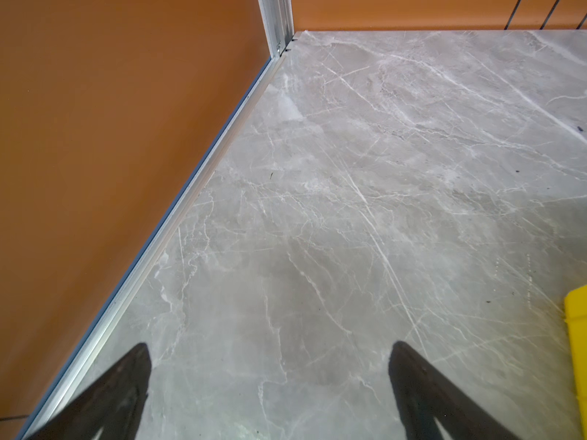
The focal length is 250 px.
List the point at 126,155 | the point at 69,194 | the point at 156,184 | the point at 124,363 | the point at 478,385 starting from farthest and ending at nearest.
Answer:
the point at 156,184, the point at 126,155, the point at 69,194, the point at 478,385, the point at 124,363

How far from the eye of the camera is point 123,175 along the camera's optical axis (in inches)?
10.85

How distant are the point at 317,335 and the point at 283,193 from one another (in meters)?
0.138

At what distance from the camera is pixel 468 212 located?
0.232 metres

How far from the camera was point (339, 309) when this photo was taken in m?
0.210

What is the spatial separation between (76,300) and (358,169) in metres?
0.340

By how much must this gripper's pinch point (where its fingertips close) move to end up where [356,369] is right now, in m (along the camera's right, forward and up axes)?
(0.055, 0.094, -0.054)

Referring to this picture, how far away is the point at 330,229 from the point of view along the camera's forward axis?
24.4 centimetres

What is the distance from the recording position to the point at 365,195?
0.256 metres

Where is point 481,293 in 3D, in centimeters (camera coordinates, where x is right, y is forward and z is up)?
(14.1, 20.1, -5.2)

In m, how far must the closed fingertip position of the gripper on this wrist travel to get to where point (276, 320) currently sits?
0.122

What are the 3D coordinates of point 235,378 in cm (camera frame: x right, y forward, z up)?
(-4.7, 19.7, -11.9)

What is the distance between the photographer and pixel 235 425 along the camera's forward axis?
0.599 feet

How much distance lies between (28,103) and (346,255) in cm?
30.0

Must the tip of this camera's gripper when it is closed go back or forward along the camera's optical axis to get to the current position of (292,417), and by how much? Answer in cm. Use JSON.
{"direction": "forward", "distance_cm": 8.6}

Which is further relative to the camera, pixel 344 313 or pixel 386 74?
pixel 386 74

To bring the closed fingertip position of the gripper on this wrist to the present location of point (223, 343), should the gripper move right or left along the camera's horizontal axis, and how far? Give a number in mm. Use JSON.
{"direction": "left", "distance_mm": 52}

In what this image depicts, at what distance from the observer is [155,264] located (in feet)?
0.846

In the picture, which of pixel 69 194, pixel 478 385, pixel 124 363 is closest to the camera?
pixel 124 363

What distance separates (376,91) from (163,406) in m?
0.388

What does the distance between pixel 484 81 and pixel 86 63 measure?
1.399 feet

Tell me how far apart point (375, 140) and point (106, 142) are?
0.297m

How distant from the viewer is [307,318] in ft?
0.688

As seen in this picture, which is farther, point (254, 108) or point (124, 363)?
point (254, 108)

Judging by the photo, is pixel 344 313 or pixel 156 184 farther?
pixel 156 184

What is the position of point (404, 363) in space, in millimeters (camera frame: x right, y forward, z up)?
(39, 92, -48)

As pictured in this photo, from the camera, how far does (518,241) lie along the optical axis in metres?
0.214
